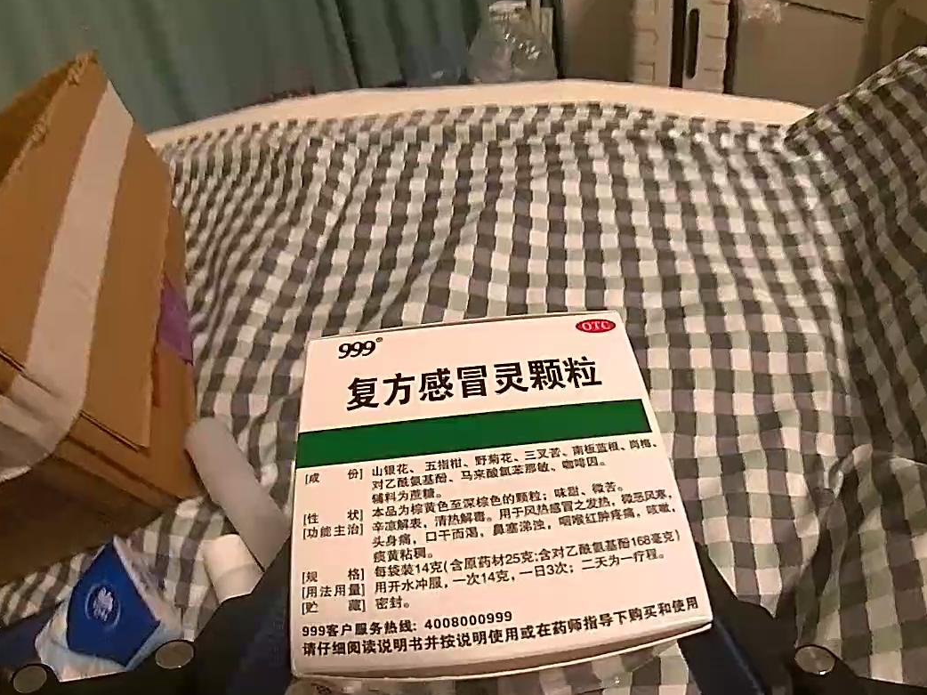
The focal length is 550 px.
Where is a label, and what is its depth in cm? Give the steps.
Location: (488, 512)
Opposite edges: (294, 515), (673, 479)
Apparent span = sqrt((673 - 294)^2 + (515 - 479)^2) = 381 px
Real span ≈ 7.3 cm
Distance from the camera = focal length * real span / apparent span = 550 * 7.3 / 381 = 10.5 cm
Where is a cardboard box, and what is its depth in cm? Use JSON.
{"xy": [49, 416], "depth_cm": 14.1}
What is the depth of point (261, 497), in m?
0.199
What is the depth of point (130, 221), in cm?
21.3
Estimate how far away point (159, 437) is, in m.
0.203
